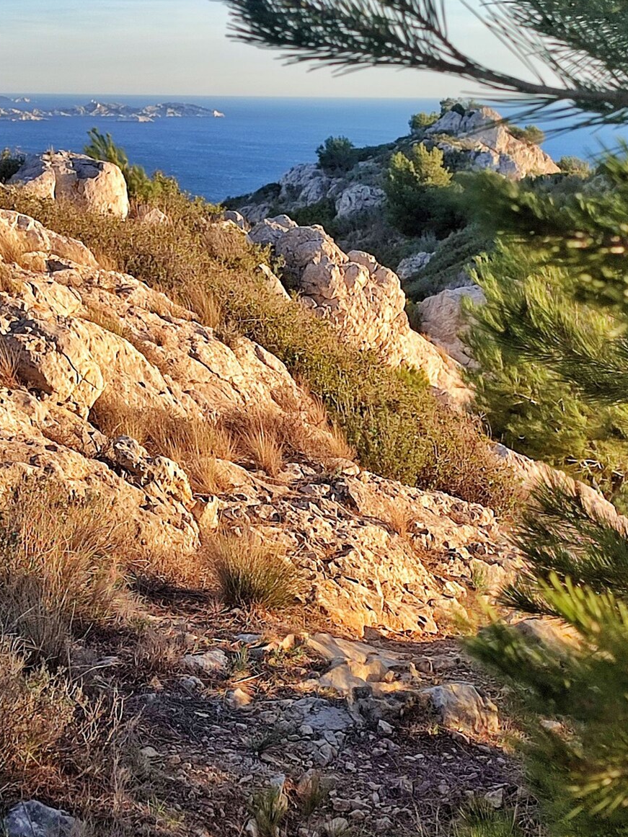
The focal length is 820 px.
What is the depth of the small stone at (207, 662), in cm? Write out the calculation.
Endpoints: (182, 667), (228, 659)
Real size ≈ 24.7 cm
Size in pixels = √((228 - 182)² + (667 - 659)²) = 47 px
Depth = focal length × real size / size in pixels = 820 × 24.7 / 47 = 430.9 cm
